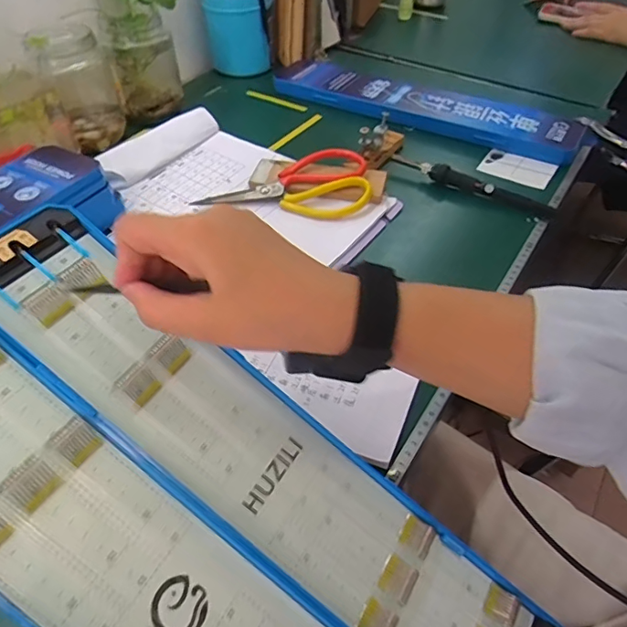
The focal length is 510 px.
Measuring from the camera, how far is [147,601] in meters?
0.26

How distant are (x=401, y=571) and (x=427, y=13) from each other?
1.14 metres

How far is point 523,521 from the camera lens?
0.41 meters

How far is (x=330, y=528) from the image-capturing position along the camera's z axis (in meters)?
0.32

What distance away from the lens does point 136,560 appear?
0.27 metres

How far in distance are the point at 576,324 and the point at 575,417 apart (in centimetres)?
4.8

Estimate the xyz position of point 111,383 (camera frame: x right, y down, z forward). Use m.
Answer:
(-0.119, 0.041, 0.303)

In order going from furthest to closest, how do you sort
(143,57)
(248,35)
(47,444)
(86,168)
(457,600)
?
(248,35)
(143,57)
(86,168)
(457,600)
(47,444)

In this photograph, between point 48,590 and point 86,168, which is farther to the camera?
point 86,168

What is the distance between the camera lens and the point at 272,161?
63.4 centimetres

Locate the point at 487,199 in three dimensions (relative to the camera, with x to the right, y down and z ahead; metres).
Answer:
(0.204, -0.134, 0.588)

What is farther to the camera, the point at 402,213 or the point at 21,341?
the point at 402,213

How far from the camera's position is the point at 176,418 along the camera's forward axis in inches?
12.34

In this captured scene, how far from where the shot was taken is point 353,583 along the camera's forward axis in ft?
1.02

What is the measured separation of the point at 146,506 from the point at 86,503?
0.03m

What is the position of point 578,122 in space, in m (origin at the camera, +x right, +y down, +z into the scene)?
(0.357, -0.257, 0.674)

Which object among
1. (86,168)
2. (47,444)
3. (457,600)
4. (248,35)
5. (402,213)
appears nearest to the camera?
(47,444)

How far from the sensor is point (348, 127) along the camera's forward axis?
75.9 centimetres

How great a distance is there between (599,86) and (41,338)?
3.763 ft

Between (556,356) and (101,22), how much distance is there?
2.279ft

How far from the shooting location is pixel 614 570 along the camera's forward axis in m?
0.40

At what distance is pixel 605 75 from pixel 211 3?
774 millimetres

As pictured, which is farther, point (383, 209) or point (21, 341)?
point (383, 209)
